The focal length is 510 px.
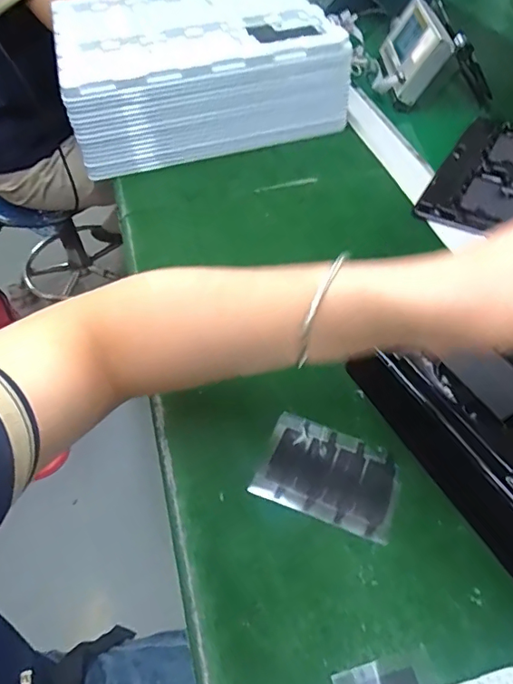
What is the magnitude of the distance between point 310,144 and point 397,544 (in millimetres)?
491

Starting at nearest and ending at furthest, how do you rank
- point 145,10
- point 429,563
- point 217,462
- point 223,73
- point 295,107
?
point 429,563 < point 217,462 < point 223,73 < point 295,107 < point 145,10

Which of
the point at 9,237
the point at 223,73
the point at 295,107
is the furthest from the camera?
the point at 9,237

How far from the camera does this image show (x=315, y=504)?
13.38 inches

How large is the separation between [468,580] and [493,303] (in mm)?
179

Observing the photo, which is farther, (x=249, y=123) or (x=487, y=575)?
(x=249, y=123)

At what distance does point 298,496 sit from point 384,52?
0.64 meters

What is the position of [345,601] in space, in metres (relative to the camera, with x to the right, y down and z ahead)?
(0.053, 0.153, 0.302)

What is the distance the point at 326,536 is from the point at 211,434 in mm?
110

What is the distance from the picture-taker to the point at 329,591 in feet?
1.00

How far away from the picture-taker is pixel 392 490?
1.125ft

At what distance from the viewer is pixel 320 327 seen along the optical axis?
0.27 m

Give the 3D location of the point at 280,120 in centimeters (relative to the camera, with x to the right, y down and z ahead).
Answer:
(3.0, -27.1, 61.7)

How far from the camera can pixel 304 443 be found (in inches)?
14.48

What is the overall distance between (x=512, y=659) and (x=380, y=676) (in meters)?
0.07

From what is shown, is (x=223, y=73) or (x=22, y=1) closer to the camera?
(x=223, y=73)

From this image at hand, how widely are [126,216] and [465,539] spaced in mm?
441

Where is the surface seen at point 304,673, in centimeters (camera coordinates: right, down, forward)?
(2.6, 18.1, 28.0)

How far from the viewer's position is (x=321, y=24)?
23.02 inches

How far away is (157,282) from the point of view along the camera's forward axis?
0.31 m

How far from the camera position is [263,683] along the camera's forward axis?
0.912 ft

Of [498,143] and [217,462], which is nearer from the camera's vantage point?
[217,462]

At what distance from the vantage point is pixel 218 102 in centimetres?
57.8
